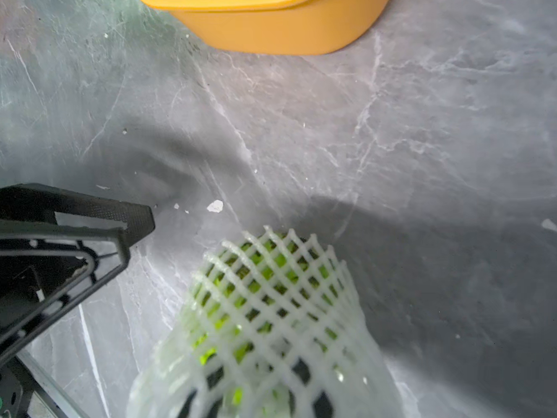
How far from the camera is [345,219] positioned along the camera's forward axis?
16.9cm

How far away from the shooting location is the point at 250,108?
0.198m

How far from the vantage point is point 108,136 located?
248 mm

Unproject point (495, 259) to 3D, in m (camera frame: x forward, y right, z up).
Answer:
(0.144, 0.100, -0.022)

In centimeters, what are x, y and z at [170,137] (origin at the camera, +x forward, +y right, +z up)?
(22.0, -8.8, 5.4)

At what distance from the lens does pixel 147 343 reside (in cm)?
20.6

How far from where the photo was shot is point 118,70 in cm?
25.2

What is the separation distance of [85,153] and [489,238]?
12.44 inches

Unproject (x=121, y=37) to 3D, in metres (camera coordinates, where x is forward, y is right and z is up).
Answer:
(0.256, -0.153, 0.155)

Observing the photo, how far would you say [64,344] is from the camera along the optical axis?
23.8 cm

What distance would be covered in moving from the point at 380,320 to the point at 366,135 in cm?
9.6

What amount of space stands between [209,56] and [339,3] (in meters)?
0.118

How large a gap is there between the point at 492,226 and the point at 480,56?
3.18 inches

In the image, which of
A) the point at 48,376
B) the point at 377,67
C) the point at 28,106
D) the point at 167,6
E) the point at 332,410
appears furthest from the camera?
the point at 28,106

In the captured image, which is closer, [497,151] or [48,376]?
[497,151]

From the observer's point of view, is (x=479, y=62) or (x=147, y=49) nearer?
(x=479, y=62)

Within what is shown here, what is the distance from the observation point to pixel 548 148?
14.3 centimetres

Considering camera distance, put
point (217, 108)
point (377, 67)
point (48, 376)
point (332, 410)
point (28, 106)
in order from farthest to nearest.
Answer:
point (28, 106) → point (48, 376) → point (217, 108) → point (377, 67) → point (332, 410)

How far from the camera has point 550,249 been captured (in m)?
0.139

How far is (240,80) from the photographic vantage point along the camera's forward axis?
203 millimetres

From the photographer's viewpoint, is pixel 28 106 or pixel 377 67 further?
pixel 28 106

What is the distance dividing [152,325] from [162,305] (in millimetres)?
17

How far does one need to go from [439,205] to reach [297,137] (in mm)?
86
